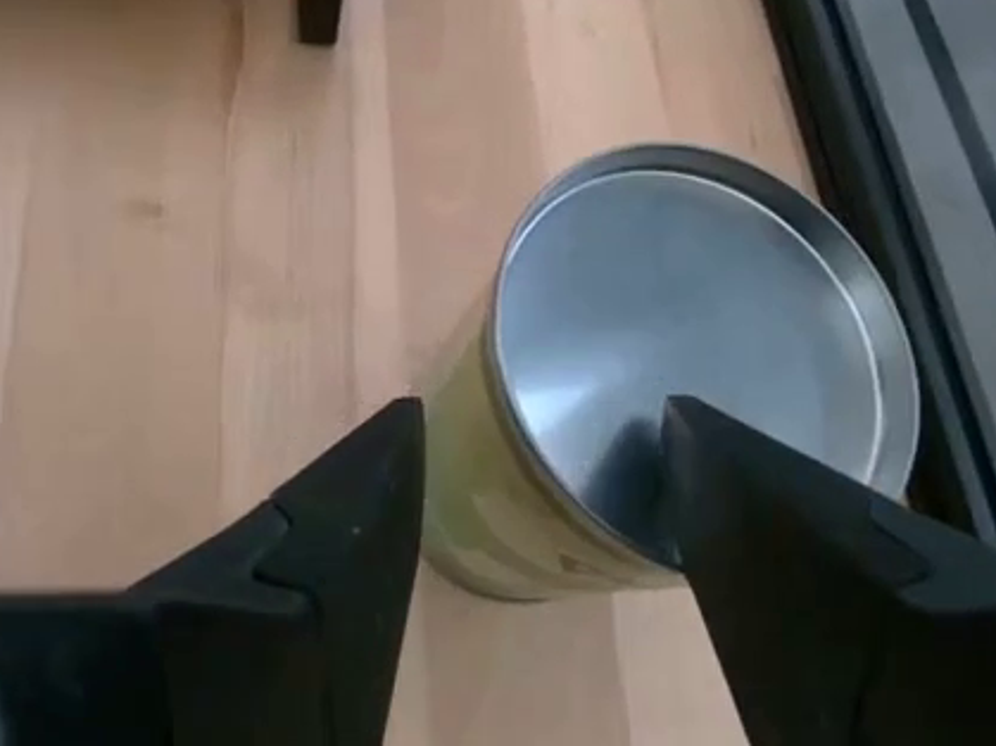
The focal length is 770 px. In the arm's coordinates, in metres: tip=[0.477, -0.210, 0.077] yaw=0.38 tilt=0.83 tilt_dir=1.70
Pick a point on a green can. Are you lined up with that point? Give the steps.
Green can: pixel (669, 376)
Going straight down, the gripper lands at: (554, 448)
Gap right in the image ~ 0.016 m
Gap up in the image ~ 0.011 m
Image right, in the arm's axes = (cos(yaw), sin(yaw)) = (cos(0.38), sin(0.38)) = (0.929, 0.371)
Image up, in the arm's axes = (-sin(yaw), cos(yaw)) = (-0.371, 0.929)
Move = gap right * image right + gap up * image up = 0.016 * (0.929, 0.371) + 0.011 * (-0.371, 0.929) = (0.011, 0.016) m
Target = tip + move = (0.477, -0.210) + (0.011, 0.016) = (0.488, -0.194) m
Length of the move = sqrt(0.011**2 + 0.016**2) = 0.019 m
Lined up (within 0.02 m)? 0.019 < 0.02, so yes
